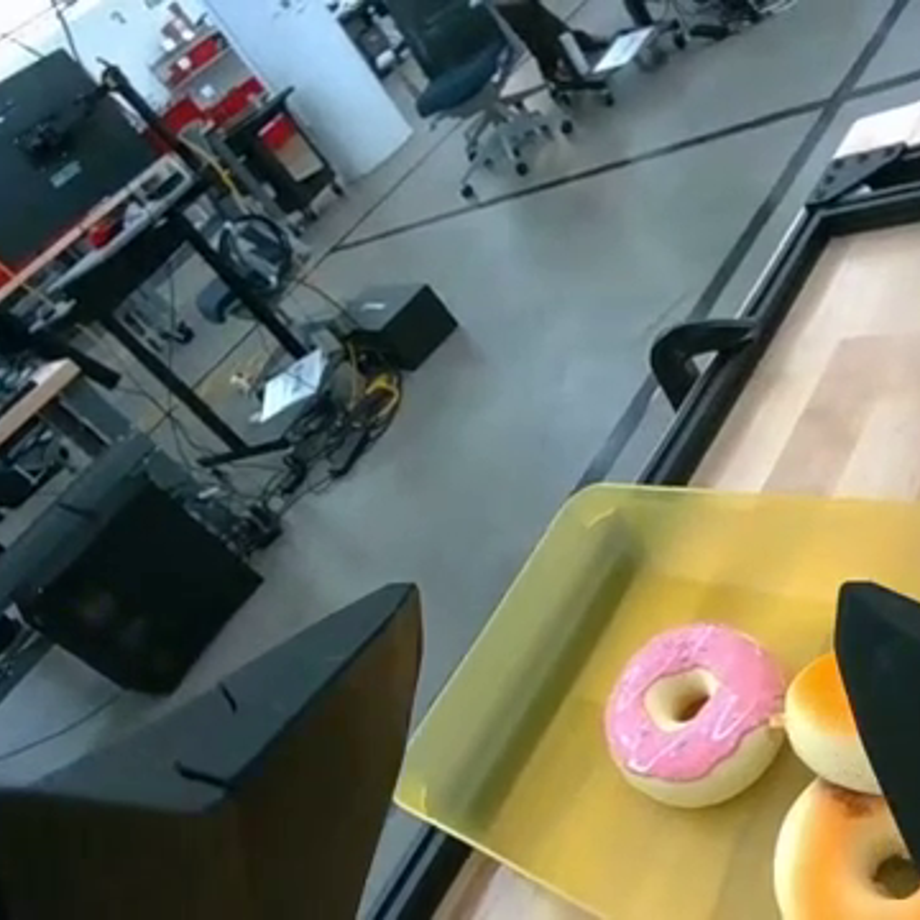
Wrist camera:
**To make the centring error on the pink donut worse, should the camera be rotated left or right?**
left

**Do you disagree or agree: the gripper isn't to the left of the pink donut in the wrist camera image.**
disagree

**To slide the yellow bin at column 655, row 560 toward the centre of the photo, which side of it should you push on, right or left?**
right

